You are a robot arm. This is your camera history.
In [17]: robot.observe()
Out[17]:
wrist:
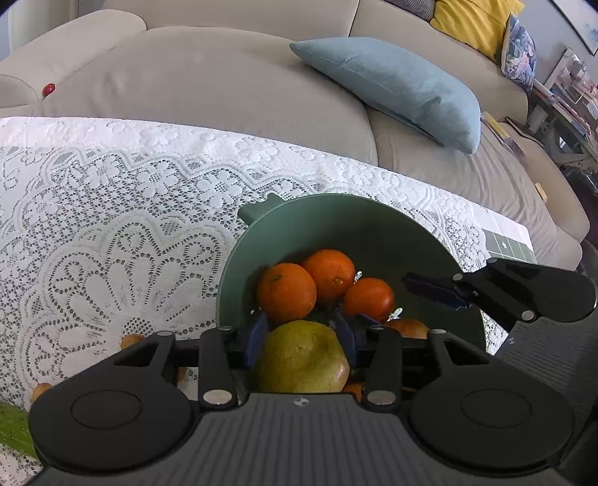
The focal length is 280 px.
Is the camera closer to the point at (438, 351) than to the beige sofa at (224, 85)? yes
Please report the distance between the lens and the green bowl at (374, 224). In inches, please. 8.9 inches
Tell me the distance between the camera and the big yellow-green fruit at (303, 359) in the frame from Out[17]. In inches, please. 6.1 inches
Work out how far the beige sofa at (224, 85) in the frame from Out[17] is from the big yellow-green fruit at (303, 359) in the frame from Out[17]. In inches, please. 18.1 inches
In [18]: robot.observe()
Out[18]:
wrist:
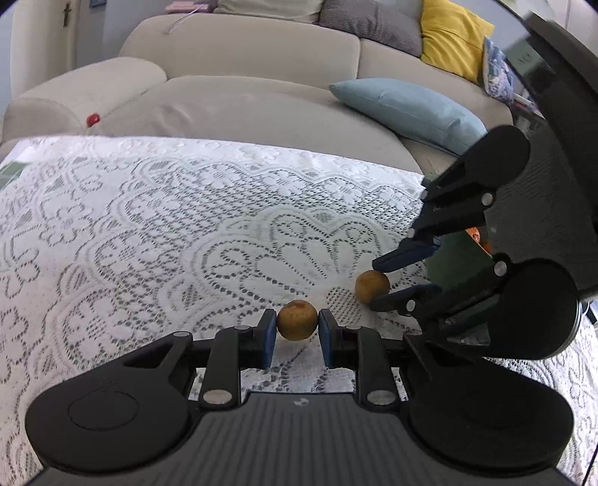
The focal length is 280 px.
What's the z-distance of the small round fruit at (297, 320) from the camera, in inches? 5.7 inches
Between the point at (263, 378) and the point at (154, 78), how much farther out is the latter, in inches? 22.6 inches
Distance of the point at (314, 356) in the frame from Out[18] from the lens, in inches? 6.6 inches
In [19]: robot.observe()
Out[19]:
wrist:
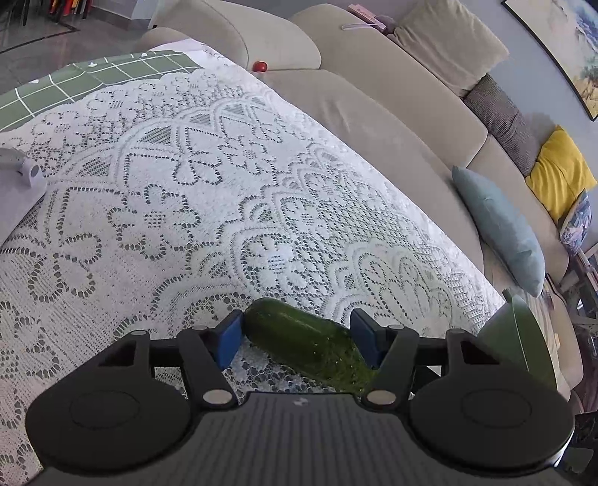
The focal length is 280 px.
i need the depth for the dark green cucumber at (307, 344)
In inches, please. 5.4 inches
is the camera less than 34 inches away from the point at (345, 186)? yes
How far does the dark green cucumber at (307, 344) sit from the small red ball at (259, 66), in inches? 24.3 inches
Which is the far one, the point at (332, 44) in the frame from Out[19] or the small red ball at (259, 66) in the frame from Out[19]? the point at (332, 44) in the frame from Out[19]
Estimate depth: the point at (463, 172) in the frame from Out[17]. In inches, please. 19.8 inches
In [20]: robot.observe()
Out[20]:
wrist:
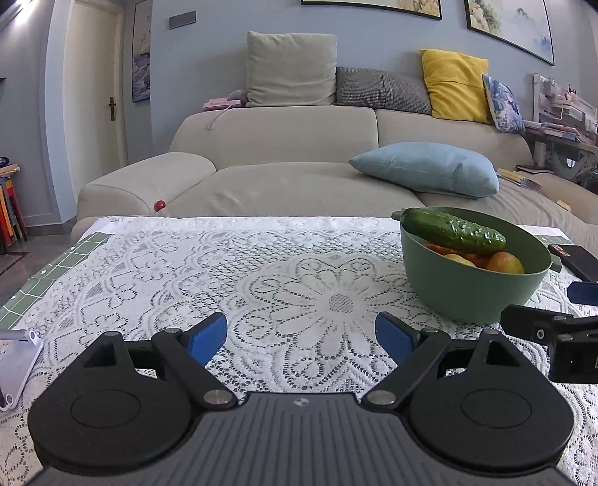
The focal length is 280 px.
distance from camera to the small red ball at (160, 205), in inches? 27.8 inches
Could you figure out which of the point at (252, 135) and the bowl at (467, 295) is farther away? the point at (252, 135)
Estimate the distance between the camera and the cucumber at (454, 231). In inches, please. 11.0 inches
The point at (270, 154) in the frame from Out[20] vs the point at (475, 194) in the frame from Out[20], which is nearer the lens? the point at (475, 194) in the frame from Out[20]
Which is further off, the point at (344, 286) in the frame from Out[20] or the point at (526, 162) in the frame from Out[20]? the point at (526, 162) in the frame from Out[20]
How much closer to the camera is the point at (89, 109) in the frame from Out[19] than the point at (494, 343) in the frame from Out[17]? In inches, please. 3.4 inches
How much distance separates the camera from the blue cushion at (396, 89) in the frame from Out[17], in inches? 18.3 inches
